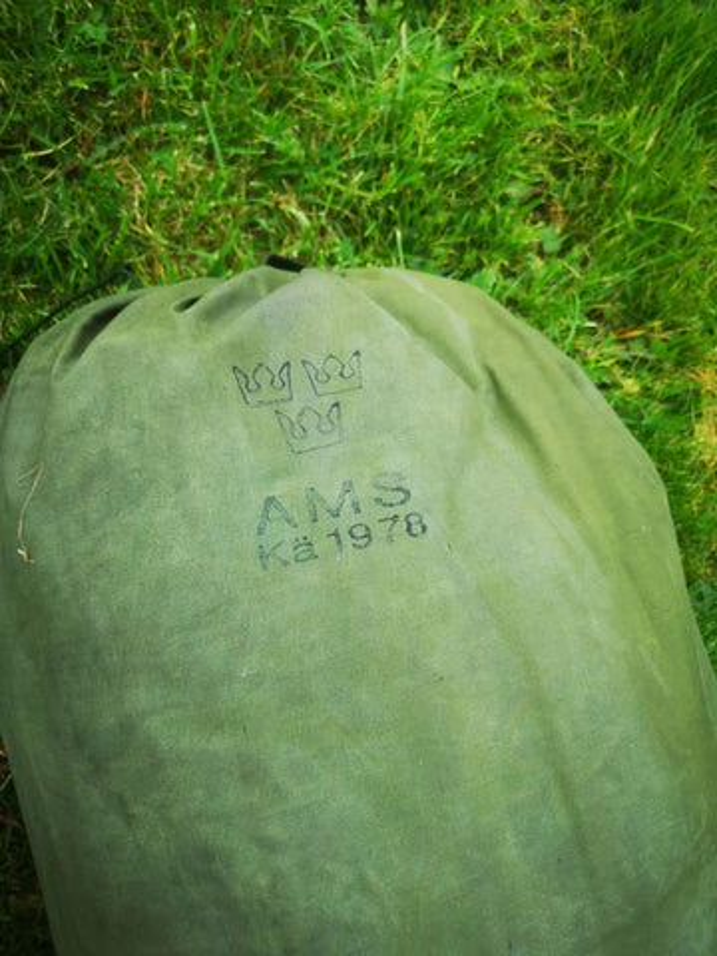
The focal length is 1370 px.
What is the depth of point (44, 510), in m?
0.651
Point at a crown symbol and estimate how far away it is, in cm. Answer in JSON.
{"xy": [311, 429], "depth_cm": 65.4}
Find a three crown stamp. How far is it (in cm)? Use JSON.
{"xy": [287, 391], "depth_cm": 66.0}
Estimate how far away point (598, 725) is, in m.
0.638
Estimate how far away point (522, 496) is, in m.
0.663
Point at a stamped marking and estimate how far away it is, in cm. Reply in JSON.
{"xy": [337, 522], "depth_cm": 63.8}
